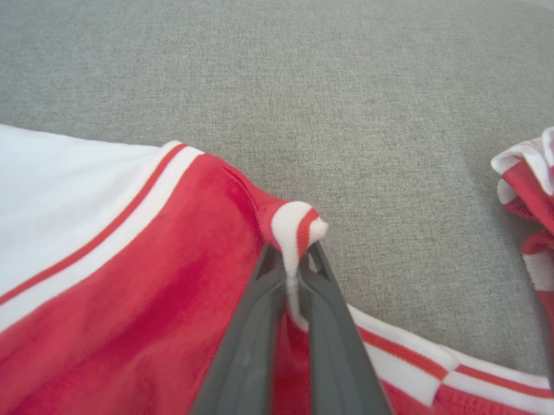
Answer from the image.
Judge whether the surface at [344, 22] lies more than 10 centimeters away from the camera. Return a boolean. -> true
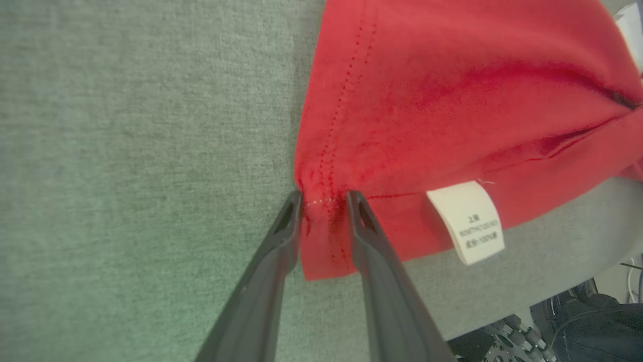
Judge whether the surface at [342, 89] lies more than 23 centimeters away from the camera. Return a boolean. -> false
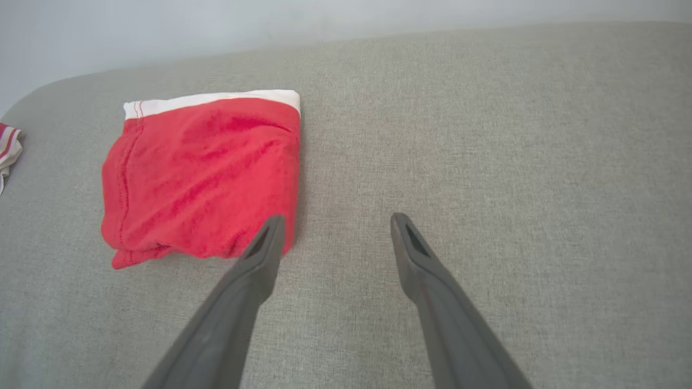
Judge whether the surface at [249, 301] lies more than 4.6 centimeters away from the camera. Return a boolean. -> true
